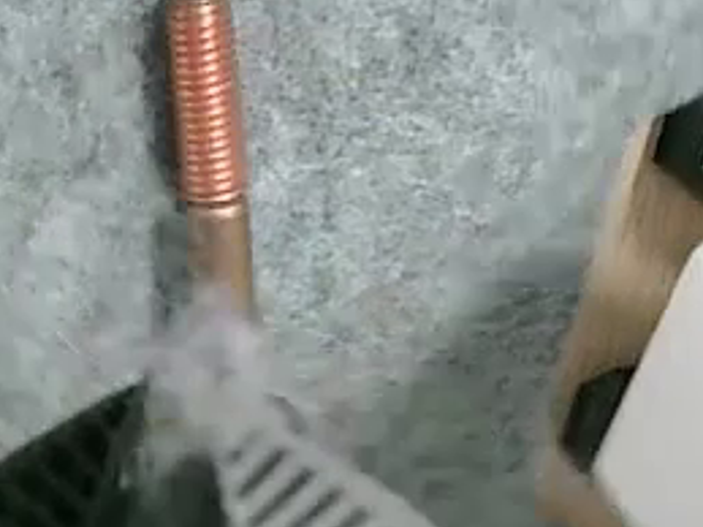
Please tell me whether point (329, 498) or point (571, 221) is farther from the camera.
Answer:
point (571, 221)
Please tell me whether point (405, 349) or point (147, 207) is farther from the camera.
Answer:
point (405, 349)
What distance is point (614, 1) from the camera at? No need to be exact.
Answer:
~18 centimetres
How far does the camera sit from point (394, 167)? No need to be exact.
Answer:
~18 centimetres
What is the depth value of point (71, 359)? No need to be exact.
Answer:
~18 centimetres
